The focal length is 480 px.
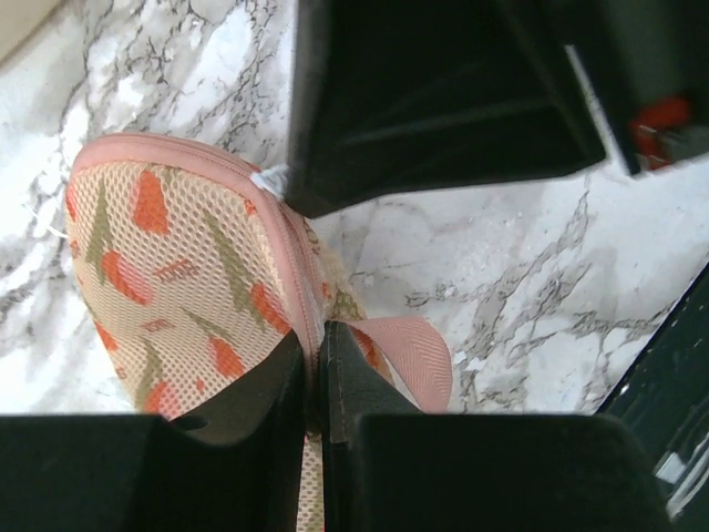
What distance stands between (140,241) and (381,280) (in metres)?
0.14

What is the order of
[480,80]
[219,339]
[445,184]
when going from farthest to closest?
[219,339] > [445,184] > [480,80]

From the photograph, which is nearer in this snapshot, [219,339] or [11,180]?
[219,339]

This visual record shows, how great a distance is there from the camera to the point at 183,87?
0.26 meters

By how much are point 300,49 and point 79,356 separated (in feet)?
0.81

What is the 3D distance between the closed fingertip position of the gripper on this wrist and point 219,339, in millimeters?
40

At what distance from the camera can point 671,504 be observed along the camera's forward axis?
279 mm

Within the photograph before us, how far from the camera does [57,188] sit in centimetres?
26.0

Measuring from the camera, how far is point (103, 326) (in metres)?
0.18

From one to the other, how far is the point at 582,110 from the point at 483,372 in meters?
0.21

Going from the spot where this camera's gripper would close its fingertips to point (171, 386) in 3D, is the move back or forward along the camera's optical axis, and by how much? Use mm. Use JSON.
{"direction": "forward", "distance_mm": 32}

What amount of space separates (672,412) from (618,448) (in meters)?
0.30

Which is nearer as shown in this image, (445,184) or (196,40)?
(445,184)

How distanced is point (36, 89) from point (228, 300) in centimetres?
20.1

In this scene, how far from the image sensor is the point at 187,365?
0.18 metres

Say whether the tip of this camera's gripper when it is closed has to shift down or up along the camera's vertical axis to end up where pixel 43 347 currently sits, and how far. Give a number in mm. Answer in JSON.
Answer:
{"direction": "down", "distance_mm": 25}

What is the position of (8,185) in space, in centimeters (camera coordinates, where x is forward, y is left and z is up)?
(25.8, 19.1, 4.4)

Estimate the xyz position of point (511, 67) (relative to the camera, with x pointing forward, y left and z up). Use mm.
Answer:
(84, -27, 35)

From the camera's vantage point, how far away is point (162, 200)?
148mm

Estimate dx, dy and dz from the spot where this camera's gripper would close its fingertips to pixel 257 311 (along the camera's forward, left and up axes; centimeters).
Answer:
(0.4, 2.0, 0.6)

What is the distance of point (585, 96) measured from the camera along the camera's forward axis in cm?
7.9

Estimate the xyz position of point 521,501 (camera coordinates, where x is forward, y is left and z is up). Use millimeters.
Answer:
(31, -11, -15)

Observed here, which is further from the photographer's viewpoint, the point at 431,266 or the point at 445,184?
the point at 431,266

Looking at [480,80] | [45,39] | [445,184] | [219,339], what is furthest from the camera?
[45,39]

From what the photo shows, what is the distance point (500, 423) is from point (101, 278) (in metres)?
0.17

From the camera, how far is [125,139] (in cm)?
15.6

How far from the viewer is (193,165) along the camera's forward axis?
14.1 centimetres
